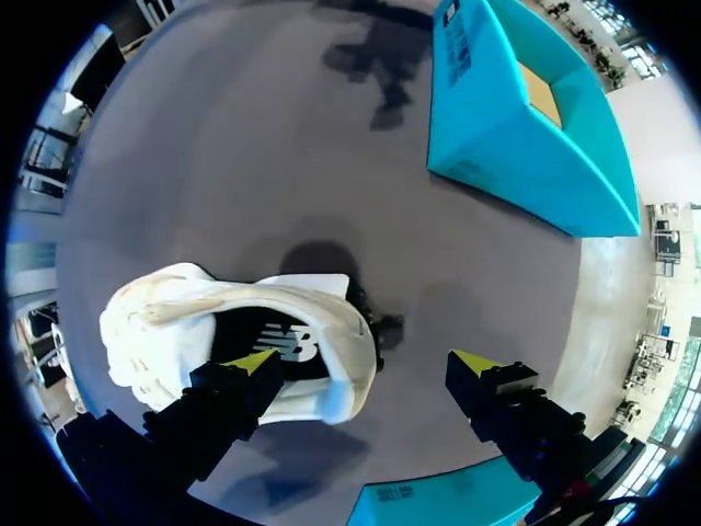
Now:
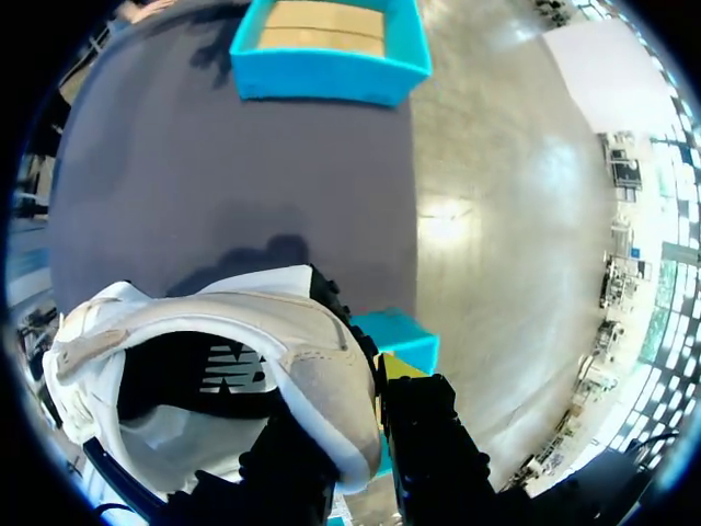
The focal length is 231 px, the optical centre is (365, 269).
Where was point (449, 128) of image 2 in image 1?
hidden
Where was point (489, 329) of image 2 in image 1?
hidden
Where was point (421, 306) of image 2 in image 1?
hidden
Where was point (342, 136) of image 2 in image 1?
[538, 280]
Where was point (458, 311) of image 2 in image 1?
hidden
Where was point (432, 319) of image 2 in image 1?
hidden
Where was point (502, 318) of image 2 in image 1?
hidden
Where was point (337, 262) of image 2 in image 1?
hidden
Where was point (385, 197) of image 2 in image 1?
[547, 355]
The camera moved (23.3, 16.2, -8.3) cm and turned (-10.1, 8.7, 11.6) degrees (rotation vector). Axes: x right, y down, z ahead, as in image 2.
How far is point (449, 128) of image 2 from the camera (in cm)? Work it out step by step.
Same point in image 1: hidden, so can't triangulate
Depth ≈ 132.1 cm
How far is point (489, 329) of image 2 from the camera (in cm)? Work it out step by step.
Same point in image 1: hidden, so can't triangulate
Depth ≈ 178.1 cm
